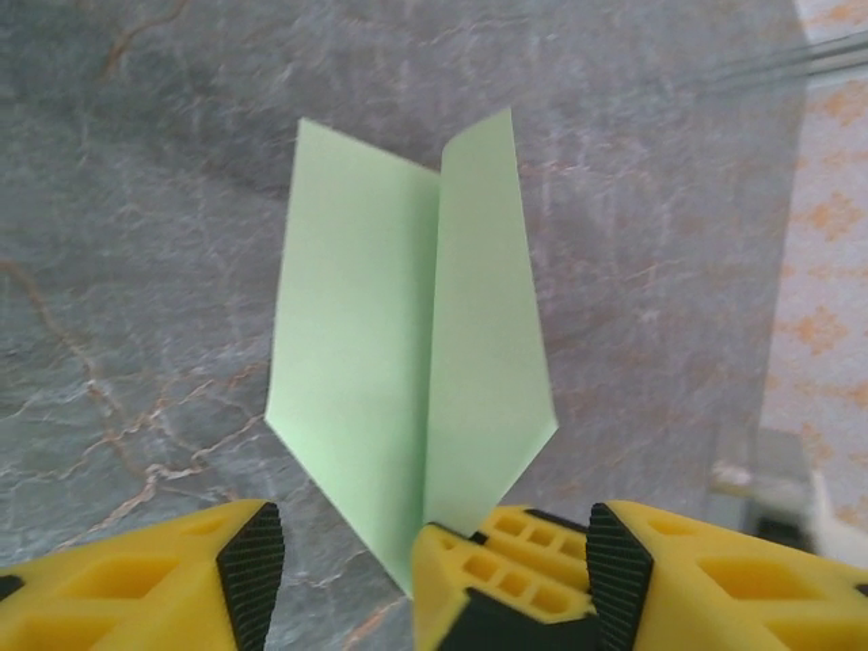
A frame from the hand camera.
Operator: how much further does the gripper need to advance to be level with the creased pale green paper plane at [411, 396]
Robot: Around 10.6 centimetres forward.
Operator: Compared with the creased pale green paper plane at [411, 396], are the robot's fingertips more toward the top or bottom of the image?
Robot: The robot's fingertips are nearer the bottom of the image than the creased pale green paper plane at [411, 396].
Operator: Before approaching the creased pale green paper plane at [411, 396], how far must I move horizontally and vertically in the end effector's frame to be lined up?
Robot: It's 0.9 centimetres to the left and 4.3 centimetres down.
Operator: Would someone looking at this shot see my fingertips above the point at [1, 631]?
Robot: Yes.
